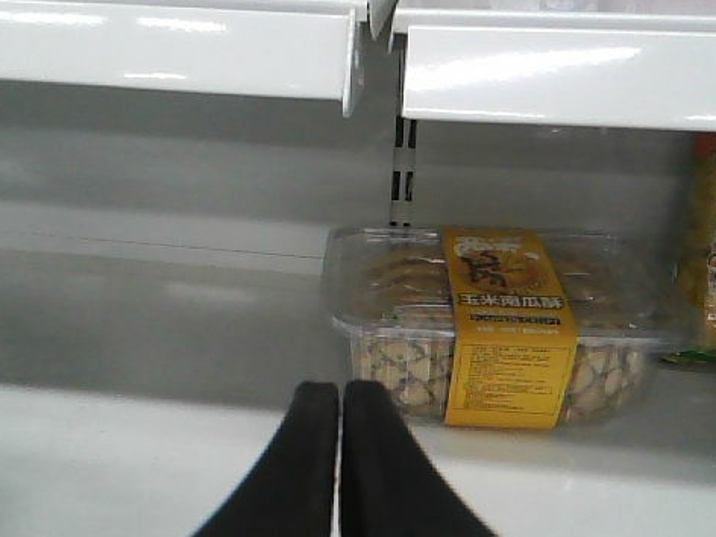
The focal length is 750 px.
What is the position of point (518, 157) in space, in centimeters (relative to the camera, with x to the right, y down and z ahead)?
(13.3, -9.3, 62.7)

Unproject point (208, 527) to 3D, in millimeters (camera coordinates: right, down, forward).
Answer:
(-15, 26, 77)

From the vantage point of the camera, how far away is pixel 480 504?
45.4 cm

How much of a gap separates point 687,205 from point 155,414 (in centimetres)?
43.1

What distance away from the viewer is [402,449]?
9.4cm

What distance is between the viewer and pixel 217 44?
25.7 centimetres

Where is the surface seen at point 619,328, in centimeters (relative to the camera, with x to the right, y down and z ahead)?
(16.0, 3.7, 46.8)

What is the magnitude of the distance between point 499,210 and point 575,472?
0.811 ft

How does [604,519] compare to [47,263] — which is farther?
[47,263]

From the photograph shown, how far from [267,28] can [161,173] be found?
451mm

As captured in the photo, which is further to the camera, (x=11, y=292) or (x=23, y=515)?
(x=11, y=292)

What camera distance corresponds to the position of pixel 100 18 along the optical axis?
25.9 centimetres

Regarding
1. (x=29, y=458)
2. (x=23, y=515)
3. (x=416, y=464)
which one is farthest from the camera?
(x=29, y=458)

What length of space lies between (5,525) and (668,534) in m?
0.377

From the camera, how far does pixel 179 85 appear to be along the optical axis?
0.859 ft

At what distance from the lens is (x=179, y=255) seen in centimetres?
71.6

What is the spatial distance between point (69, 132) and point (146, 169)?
75mm

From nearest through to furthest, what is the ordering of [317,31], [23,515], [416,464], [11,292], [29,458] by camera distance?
[416,464] → [317,31] → [23,515] → [29,458] → [11,292]

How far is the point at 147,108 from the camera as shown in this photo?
651mm

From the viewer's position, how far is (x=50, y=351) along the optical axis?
589 mm

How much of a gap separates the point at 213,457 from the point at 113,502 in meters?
0.066

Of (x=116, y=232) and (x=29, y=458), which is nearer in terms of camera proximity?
(x=29, y=458)

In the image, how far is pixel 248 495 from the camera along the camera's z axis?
8.3 cm
